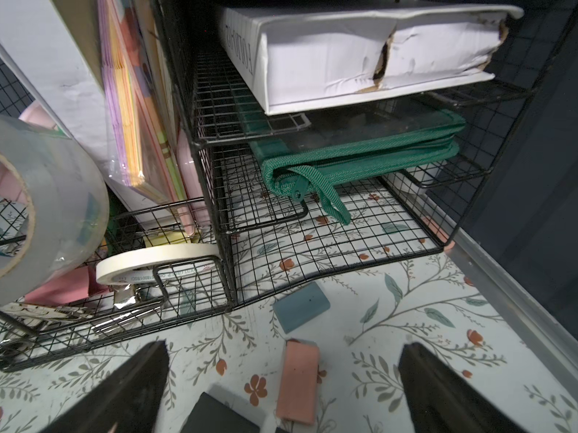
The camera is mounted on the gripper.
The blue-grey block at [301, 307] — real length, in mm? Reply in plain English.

Maybe 44 millimetres.

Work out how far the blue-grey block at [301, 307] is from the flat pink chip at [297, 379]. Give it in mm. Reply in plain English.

Straight line: 51 millimetres.

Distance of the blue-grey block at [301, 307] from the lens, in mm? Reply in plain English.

It's 209 millimetres away.

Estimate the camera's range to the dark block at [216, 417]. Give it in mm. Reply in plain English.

Looks like 157 millimetres.

